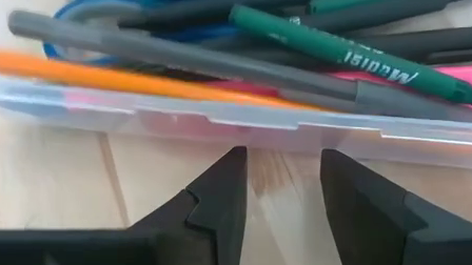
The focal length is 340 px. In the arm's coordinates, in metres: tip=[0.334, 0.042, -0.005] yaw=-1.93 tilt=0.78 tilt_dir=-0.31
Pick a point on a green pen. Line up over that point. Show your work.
Green pen: pixel (322, 45)
Going straight down, the gripper lands at: (285, 170)
Error right in the picture ~ 0.014 m
Error up in the picture ~ 0.039 m
Picture right, in the arm's axes = (cos(yaw), sin(yaw)) = (cos(-1.93), sin(-1.93)) = (-0.352, -0.936)
Picture up, in the arm's axes = (-sin(yaw), cos(yaw)) = (0.936, -0.352)
Move = error right * picture right + error up * picture up = 0.014 * (-0.352, -0.936) + 0.039 * (0.936, -0.352) = (0.032, -0.027) m
New position = tip + move = (0.334, 0.042) + (0.032, -0.027) = (0.366, 0.015) m
Length of the move = sqrt(0.032**2 + (-0.027)**2) = 0.042 m
Lined up already (within 0.02 m)? 0.042 >= 0.02, so no
